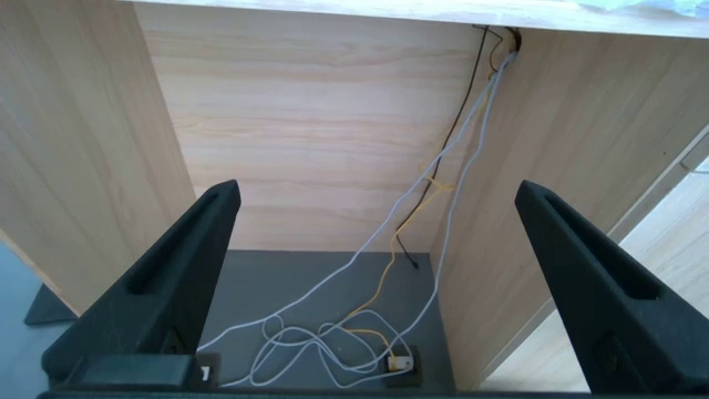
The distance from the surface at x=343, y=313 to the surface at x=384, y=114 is 58.0 centimetres.
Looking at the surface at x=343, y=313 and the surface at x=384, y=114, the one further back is the surface at x=343, y=313.
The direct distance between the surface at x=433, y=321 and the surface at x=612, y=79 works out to 79.9 centimetres.
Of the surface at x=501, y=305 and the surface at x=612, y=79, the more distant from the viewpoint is the surface at x=501, y=305.
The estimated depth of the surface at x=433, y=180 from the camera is 102.7 centimetres.
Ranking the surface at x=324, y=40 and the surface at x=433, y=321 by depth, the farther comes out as the surface at x=433, y=321.
